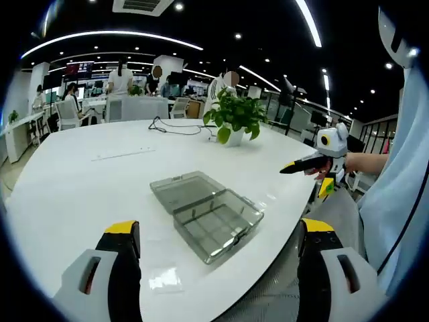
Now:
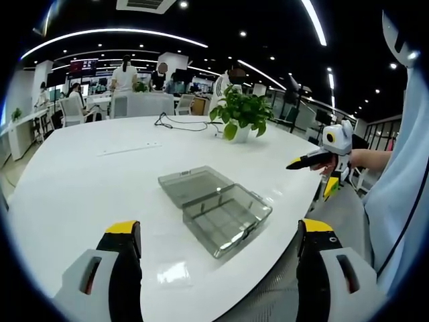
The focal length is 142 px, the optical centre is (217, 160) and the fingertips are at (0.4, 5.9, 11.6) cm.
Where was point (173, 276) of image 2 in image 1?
[164, 282]
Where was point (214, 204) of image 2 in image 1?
[205, 210]
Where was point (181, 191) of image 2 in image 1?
[173, 197]
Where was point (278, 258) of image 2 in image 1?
[270, 264]
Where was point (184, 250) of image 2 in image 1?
[175, 256]
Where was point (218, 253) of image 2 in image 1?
[209, 259]
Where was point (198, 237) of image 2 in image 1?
[189, 243]
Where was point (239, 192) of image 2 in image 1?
[231, 197]
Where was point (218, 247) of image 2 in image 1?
[208, 253]
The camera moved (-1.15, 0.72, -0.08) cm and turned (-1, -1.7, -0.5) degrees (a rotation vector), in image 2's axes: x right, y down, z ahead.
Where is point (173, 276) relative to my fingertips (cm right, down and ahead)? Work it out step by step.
Same point in image 1: (164, 282)
Lens distortion: too large to triangulate
Estimated depth ≈ 15.6 cm
Right of the camera ≈ -6.9 cm
Down from the camera ≈ 18.0 cm
From the fingertips = (right, down, depth) − fingertips = (-6.9, 18.0, 15.6) − (0.4, 5.9, 11.6) = (-7.3, 12.1, 4.0) cm
Between the fingers? no
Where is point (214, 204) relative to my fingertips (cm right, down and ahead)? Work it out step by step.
Same point in image 1: (205, 210)
Lens distortion: small
With the camera's turn undone = (205, 210) rotated by (1, 1.7, 0.5) degrees = (209, 207)
Parallax in x = 209 − 214 = -5 px, too small to triangulate
Estimated depth ≈ 31.6 cm
Right of the camera ≈ -0.9 cm
Down from the camera ≈ 10.3 cm
From the fingertips = (right, down, depth) − fingertips = (-0.9, 10.3, 31.6) − (0.4, 5.9, 11.6) = (-1.3, 4.4, 20.0) cm
Between the fingers? no
